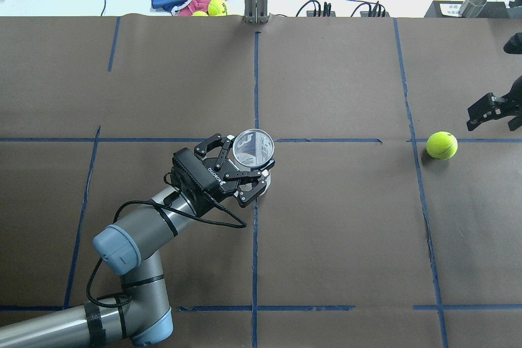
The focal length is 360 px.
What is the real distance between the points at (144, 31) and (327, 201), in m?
0.71
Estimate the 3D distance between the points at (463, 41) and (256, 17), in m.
0.59
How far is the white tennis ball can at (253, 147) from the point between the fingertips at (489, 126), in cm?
49.2
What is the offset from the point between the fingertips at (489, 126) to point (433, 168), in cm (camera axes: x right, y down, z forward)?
-5.3, 8.1, 13.3
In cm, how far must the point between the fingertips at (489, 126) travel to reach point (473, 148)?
16.8
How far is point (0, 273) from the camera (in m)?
0.77
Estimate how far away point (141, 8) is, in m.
1.19
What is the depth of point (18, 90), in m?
0.94
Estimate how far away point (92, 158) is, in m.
0.87
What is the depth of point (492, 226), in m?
0.82
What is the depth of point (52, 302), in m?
0.76
